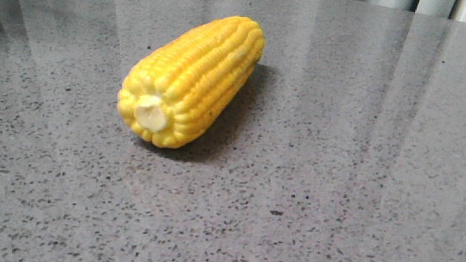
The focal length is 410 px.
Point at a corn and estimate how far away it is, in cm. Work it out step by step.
Pixel: (176, 91)
Opposite edges: (159, 48), (228, 103)
Size in pixels = √((228 − 159)² + (103 − 48)²) = 88 px
Physical size ≈ 4.7 cm
Distance from the camera = focal length × physical size ÷ size in pixels = 410 × 4.7 ÷ 88 = 21.9 cm
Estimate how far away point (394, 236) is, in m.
0.204
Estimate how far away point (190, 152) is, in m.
0.235
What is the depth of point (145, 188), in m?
0.205
